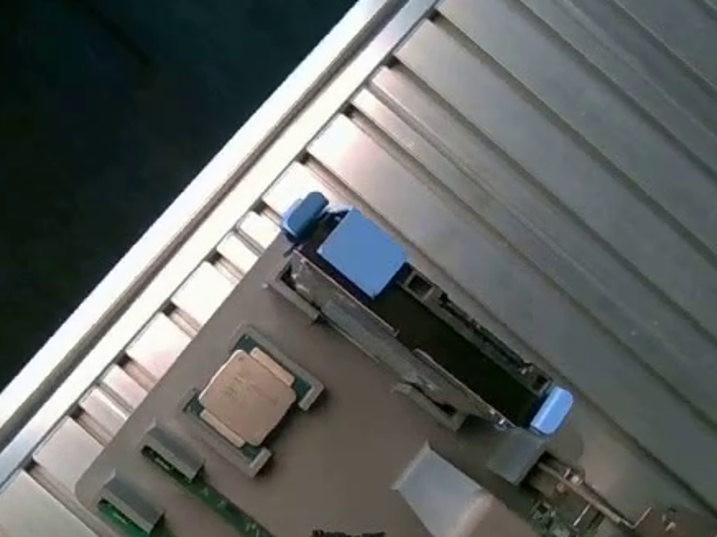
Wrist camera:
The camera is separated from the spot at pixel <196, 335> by 0.367 metres.
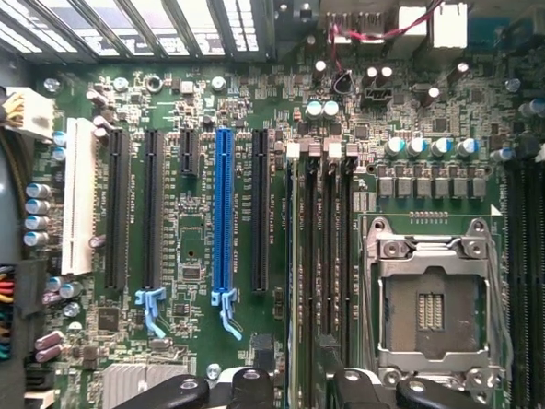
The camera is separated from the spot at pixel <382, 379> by 0.194 metres.
